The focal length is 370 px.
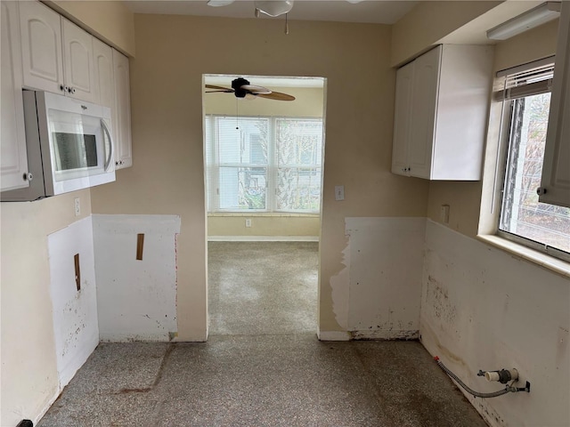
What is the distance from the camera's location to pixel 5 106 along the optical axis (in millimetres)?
1311

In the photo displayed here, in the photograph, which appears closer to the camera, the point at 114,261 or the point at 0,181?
the point at 0,181

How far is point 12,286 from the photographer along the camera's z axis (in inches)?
70.4

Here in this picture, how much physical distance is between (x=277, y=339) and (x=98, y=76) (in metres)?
2.26

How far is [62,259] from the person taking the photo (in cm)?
230

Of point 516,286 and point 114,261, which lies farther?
point 114,261

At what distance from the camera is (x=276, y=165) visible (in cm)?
597

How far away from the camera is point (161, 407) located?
2.19 m

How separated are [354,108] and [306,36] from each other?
0.62m

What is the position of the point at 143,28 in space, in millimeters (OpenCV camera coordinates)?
(-976, -1284, 2543)

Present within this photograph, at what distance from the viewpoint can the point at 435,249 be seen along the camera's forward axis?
2.75m

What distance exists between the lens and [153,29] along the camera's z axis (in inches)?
101

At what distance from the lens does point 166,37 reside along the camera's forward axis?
257cm

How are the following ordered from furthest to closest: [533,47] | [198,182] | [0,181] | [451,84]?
[198,182] → [451,84] → [533,47] → [0,181]

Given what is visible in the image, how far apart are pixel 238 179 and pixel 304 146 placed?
3.93ft

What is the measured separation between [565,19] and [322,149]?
69.7 inches

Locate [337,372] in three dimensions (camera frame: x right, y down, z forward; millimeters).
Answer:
(371, 1112, 2572)

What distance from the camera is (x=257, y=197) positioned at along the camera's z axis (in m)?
6.07

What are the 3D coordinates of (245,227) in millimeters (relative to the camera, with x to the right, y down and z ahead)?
(-653, 228, 6062)

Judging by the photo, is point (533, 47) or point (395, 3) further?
point (395, 3)

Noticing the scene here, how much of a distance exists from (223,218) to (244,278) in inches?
73.4

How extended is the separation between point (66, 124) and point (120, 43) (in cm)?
106

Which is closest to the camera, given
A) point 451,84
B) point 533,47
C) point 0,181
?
point 0,181
